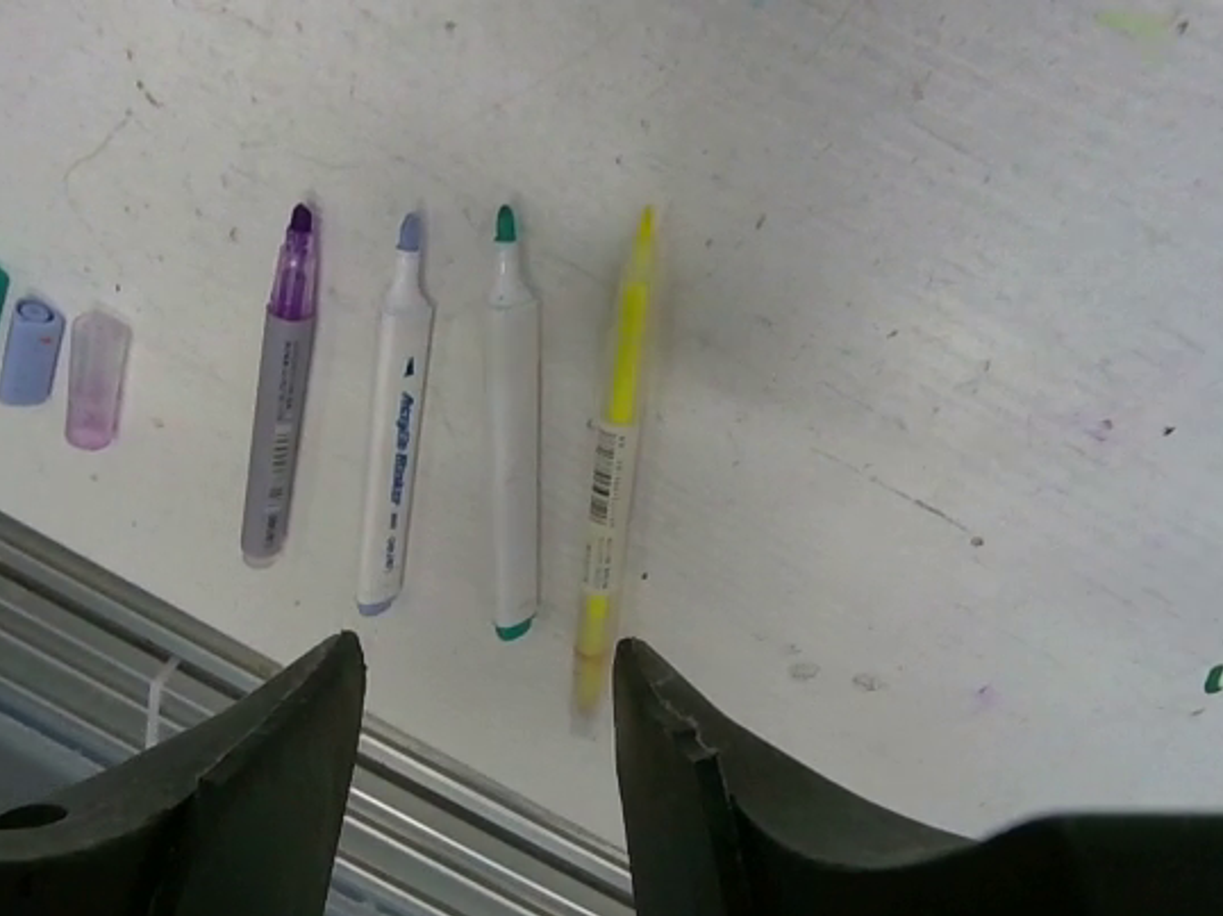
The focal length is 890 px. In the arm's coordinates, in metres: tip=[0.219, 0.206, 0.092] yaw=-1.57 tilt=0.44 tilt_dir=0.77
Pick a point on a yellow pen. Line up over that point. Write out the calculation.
Yellow pen: at (617, 426)
Where the gripper would land: (593, 472)
Offset right in the picture ≈ 0.005 m
Offset up in the picture ≈ 0.012 m
Picture right, in the arm's axes = (cos(yaw), sin(yaw)) = (cos(-1.57), sin(-1.57)) = (0.001, -1.000)
Picture up, in the arm's axes = (-sin(yaw), cos(yaw)) = (1.000, 0.001)
Move = offset right * picture right + offset up * picture up = 0.005 * (0.001, -1.000) + 0.012 * (1.000, 0.001) = (0.012, -0.005) m
New position = tip + move = (0.219, 0.206) + (0.012, -0.005) = (0.231, 0.201) m
Length of the move = sqrt(0.012^2 + (-0.005)^2) = 0.013 m
Lined up before moving (within 0.02 m)? 0.013 < 0.02, so yes
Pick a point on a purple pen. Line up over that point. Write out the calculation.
Purple pen: at (287, 339)
Where the gripper would land: (593, 472)
Offset right in the picture ≈ -0.075 m
Offset up in the picture ≈ 0.024 m
Picture right, in the arm's axes = (cos(yaw), sin(yaw)) = (cos(-1.57), sin(-1.57)) = (0.001, -1.000)
Picture up, in the arm's axes = (-sin(yaw), cos(yaw)) = (1.000, 0.001)
Move = offset right * picture right + offset up * picture up = -0.075 * (0.001, -1.000) + 0.024 * (1.000, 0.001) = (0.024, 0.075) m
New position = tip + move = (0.219, 0.206) + (0.024, 0.075) = (0.243, 0.281) m
Length of the move = sqrt(0.024^2 + 0.075^2) = 0.079 m
Lined up before moving (within 0.02 m)? 0.079 >= 0.02, so no
